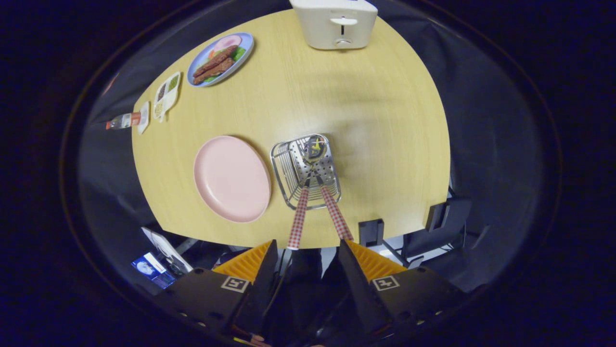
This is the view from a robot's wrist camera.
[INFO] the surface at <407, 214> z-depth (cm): 28.6
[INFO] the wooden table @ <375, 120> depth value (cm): 24.4
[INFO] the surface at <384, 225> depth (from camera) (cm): 29.9
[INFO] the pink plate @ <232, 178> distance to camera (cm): 30.6
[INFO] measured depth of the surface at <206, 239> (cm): 38.5
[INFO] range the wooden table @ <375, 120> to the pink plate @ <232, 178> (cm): 31.7
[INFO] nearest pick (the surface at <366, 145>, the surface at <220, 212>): surface at <366, 145>
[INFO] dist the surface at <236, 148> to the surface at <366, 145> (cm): 25.0
